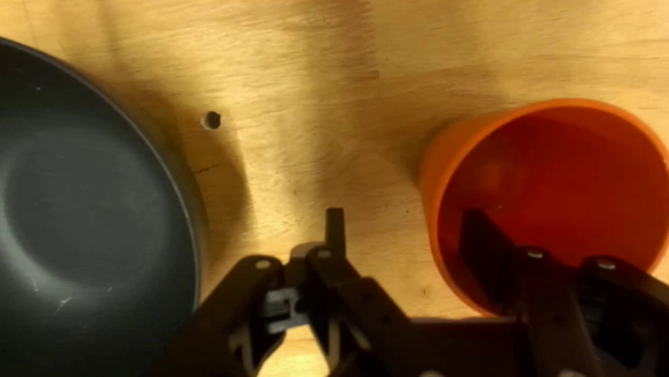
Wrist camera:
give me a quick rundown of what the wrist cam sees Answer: A dark bowl is partly in view on the left and an orange cup is on the right, both on a light wood surface. The black gripper comes in from the bottom, with one finger over the cup's opening and another between the cup and the bowl. There's also a small dark hole or spot in the wood near the bowl.
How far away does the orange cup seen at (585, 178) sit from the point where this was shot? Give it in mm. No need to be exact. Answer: 160 mm
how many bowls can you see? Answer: There is one bowl in view.
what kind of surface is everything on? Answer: light wood surface
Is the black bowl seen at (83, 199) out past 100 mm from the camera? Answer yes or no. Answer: Yes
